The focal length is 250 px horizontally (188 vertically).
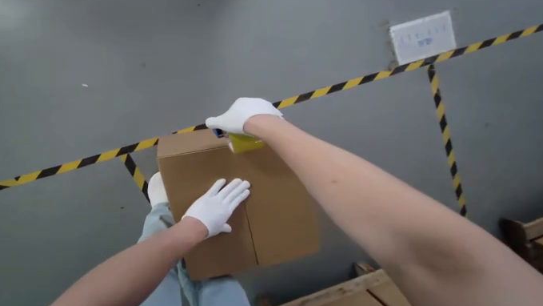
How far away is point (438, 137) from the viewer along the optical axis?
1.561 m

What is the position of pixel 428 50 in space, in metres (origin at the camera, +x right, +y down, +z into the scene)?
(0.684, -0.618, 1.334)

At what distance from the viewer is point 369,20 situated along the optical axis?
1.099 meters

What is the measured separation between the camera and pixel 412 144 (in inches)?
57.91

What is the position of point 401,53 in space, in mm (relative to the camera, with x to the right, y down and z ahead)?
(546, -579, 1257)

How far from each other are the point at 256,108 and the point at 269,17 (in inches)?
30.83

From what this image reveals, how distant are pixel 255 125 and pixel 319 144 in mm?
88

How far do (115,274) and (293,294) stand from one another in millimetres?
1345

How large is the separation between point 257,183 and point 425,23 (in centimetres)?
124.0

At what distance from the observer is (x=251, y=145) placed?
1.467 ft

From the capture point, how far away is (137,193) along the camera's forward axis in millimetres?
933

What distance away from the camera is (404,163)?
4.855 feet

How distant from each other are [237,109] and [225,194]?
278 millimetres

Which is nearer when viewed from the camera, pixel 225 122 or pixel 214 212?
pixel 225 122

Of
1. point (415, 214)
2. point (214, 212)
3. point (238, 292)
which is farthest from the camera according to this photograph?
point (238, 292)

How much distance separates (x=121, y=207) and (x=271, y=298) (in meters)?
1.002

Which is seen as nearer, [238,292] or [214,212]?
[214,212]

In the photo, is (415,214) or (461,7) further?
(461,7)

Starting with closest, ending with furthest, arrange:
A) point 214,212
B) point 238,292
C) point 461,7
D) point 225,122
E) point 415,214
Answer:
1. point 415,214
2. point 225,122
3. point 214,212
4. point 238,292
5. point 461,7

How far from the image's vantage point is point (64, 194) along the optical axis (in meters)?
0.827

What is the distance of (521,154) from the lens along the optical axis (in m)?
2.019

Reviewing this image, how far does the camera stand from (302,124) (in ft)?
3.842

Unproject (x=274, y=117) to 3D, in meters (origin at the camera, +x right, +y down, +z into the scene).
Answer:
(0.003, -0.066, 0.360)
